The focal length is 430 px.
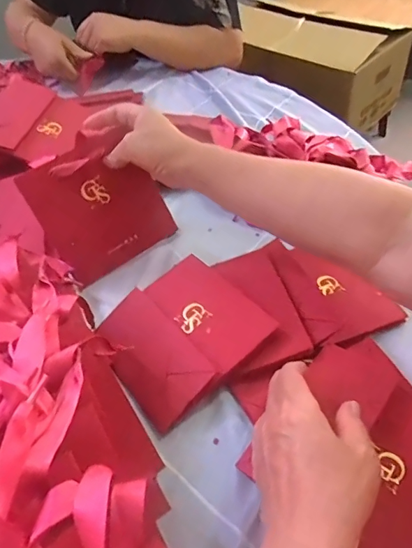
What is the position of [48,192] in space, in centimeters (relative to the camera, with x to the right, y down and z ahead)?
(-17.9, -9.2, 49.3)

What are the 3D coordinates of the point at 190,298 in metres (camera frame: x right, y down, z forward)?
(-0.016, 0.024, 0.438)

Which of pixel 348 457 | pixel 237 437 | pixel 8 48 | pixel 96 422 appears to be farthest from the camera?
pixel 8 48

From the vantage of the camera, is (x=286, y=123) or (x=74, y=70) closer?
(x=286, y=123)

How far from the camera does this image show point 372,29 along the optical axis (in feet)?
4.175

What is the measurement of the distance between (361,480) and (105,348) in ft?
0.687

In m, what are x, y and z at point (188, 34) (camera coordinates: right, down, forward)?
(-0.038, -0.512, 0.925)

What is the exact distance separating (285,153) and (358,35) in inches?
39.66

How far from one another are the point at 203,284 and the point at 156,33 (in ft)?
2.320

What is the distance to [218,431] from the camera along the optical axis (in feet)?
1.193

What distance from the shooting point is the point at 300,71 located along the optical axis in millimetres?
1388

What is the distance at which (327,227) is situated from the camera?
1.211ft

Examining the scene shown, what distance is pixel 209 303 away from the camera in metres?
0.428

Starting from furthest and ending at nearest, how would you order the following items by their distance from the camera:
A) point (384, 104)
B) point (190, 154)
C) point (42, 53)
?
point (384, 104)
point (42, 53)
point (190, 154)

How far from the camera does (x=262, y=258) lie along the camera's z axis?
1.530ft

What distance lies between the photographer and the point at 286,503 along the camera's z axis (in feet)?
0.801

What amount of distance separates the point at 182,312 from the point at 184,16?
2.848 feet

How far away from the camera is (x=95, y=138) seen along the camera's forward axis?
0.487 metres

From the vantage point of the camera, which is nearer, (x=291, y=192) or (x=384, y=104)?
(x=291, y=192)

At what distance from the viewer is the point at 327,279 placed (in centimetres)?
46.9

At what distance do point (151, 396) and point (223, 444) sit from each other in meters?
0.074

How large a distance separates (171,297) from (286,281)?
0.392 ft
